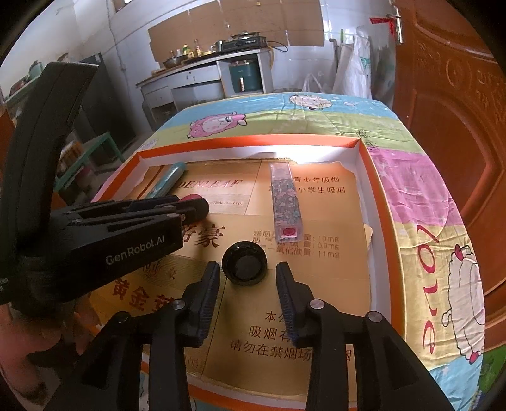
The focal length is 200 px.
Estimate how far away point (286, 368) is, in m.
0.090
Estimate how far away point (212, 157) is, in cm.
23.2
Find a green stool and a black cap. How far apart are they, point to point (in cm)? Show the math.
Green stool: at (93, 146), depth: about 101.0 cm
Black cap: at (244, 267), depth: about 12.8 cm
Offset across the image: about 125.4 cm
Depth offset = 101.0 - 12.8 = 88.2 cm
Straight-line distance = sqrt(offset across the image^2 + depth offset^2) = sqrt(125.4^2 + 88.2^2) = 153.3 cm
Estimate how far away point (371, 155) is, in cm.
20.1
